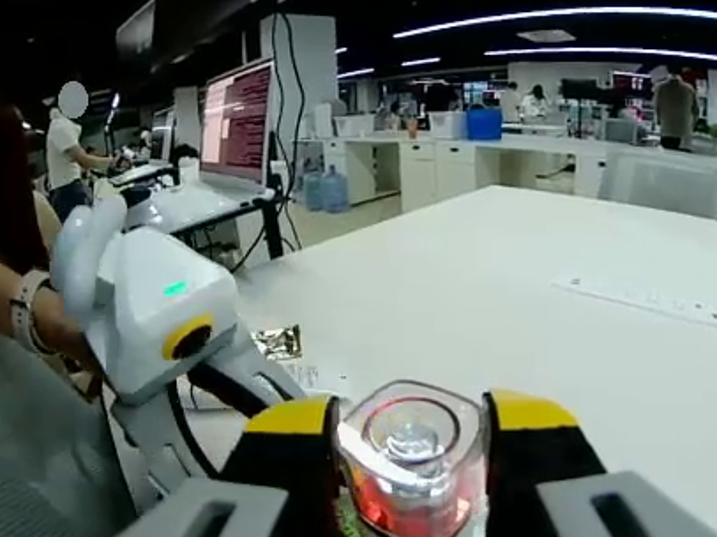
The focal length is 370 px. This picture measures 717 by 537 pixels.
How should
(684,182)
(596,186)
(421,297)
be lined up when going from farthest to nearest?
(596,186)
(684,182)
(421,297)

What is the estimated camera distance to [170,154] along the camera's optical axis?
1.332 m

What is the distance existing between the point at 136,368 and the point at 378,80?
18.844 feet

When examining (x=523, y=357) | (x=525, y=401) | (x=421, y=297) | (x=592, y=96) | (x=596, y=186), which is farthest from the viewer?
(x=592, y=96)

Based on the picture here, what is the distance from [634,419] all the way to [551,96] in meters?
5.456

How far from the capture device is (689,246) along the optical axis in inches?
20.37

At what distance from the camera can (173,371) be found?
0.508 feet

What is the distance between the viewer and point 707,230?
0.568 metres

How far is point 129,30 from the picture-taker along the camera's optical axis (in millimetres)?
1181

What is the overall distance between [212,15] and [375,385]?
0.587 m

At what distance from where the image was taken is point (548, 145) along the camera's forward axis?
2358 mm

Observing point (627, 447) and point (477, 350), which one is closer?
point (627, 447)

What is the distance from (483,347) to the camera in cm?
38.4

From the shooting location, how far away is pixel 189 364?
0.552 feet

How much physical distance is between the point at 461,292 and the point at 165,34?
0.821 meters

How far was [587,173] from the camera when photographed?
193.9cm

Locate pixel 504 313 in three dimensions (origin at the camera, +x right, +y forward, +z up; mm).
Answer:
(181, 440, -59)

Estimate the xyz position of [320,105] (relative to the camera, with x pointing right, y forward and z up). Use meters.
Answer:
(-0.484, 4.011, 1.874)

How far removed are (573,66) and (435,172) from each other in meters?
3.393

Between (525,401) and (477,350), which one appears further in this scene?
(477,350)

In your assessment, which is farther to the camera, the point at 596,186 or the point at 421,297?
the point at 596,186

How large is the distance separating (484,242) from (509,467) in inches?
25.10

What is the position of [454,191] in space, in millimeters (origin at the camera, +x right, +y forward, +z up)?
(741, 2767, 594)
